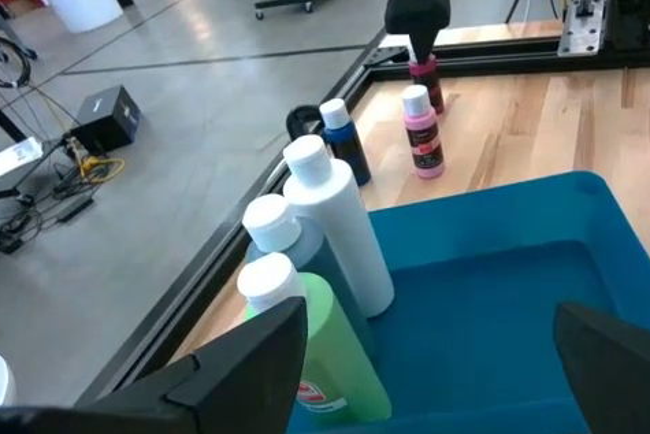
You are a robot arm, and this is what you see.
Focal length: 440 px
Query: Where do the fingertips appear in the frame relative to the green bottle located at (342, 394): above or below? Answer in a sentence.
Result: The fingertips appear above the green bottle located at (342, 394) in the frame.
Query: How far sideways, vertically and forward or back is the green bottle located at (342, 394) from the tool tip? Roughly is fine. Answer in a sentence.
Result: Reaching the green bottle located at (342, 394) means the fingers travel 38 millimeters left, 114 millimeters down and 110 millimeters forward.
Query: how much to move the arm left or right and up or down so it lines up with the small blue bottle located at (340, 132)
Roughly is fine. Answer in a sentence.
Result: Pointing the fingers straight at the small blue bottle located at (340, 132) calls for a shift of 66 millimeters left and 1 millimeter up.
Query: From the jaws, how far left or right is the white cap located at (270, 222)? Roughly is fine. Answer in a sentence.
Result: Compared with the fingertips, the white cap located at (270, 222) sits off to the side by 76 millimeters left.
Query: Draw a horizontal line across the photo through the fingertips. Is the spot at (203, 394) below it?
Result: Yes.
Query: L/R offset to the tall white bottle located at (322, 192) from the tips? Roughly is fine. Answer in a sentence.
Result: I need to move sideways to line up with the tall white bottle located at (322, 192), and the move is 56 millimeters left.
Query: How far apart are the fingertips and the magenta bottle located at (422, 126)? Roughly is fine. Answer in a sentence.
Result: The magenta bottle located at (422, 126) is located 374 millimeters from the end effector's fingertips.
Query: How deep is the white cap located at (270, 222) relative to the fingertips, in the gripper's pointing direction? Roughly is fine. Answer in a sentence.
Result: Along where the gripper points, the separation between its tips and the white cap located at (270, 222) is 132 millimeters.
